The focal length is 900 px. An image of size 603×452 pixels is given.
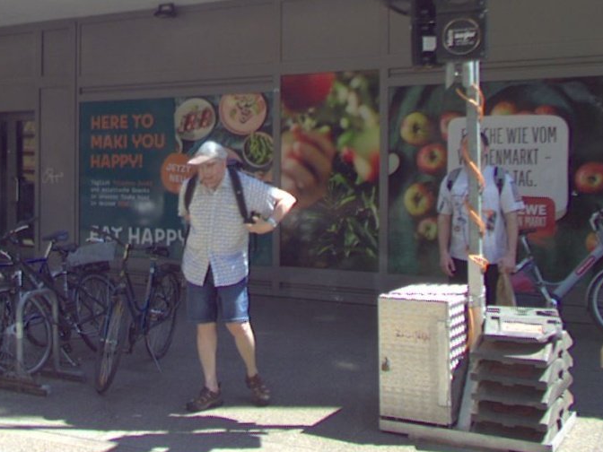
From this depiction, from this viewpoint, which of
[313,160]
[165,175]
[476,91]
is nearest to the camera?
[476,91]

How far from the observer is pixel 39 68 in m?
11.7

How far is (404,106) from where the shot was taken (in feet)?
31.9

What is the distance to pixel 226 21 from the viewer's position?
413 inches

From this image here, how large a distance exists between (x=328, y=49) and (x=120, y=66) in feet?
9.19

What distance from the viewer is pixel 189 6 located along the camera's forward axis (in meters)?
10.5

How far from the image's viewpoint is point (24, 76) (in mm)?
11786

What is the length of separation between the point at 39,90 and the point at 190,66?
2.38 meters

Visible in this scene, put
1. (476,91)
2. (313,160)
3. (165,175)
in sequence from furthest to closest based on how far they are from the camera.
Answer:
(165,175)
(313,160)
(476,91)

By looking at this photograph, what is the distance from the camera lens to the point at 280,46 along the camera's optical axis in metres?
10.2

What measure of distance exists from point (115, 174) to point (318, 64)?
2983 mm

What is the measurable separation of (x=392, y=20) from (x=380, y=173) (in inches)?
61.9

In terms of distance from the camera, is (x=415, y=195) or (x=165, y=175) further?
(x=165, y=175)

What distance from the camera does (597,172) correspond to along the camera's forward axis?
906 cm

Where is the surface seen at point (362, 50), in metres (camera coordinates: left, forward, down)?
(-0.64, 9.87, -1.84)

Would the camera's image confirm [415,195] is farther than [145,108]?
No

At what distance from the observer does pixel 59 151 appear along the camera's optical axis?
1153 centimetres

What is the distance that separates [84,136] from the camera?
1140cm

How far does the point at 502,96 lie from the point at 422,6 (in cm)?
122

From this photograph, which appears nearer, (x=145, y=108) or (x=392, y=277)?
(x=392, y=277)

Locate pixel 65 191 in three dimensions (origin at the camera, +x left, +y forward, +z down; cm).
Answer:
(311, 1157, -44)

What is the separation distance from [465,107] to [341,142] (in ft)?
4.35

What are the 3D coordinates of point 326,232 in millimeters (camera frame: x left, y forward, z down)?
(-133, 5626, 34)
